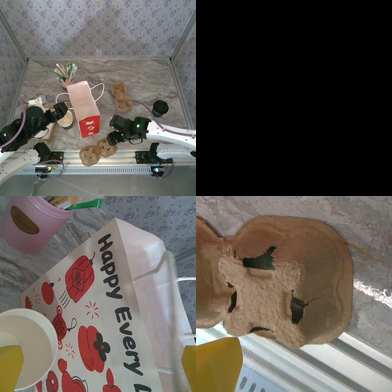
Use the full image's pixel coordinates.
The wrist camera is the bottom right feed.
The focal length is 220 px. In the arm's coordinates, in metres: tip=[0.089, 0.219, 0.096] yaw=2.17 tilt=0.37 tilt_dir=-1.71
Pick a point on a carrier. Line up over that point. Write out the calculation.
Carrier: at (258, 279)
Where the gripper would land: (358, 288)
Gap right in the picture ≈ -0.056 m
Gap up in the picture ≈ 0.015 m
Picture right, in the arm's axes = (cos(yaw), sin(yaw)) = (cos(2.17), sin(2.17)) = (-0.564, 0.826)
Picture up, in the arm's axes = (-sin(yaw), cos(yaw)) = (-0.826, -0.564)
Move = gap right × picture right + gap up × picture up = -0.056 × (-0.564, 0.826) + 0.015 × (-0.826, -0.564) = (0.019, -0.055) m
Target = tip + move = (0.089, 0.219) + (0.019, -0.055) = (0.108, 0.164) m
Distance to move = √(0.019² + (-0.055)²) = 0.058 m
Lined up already (within 0.02 m)? 0.058 ≥ 0.02, so no
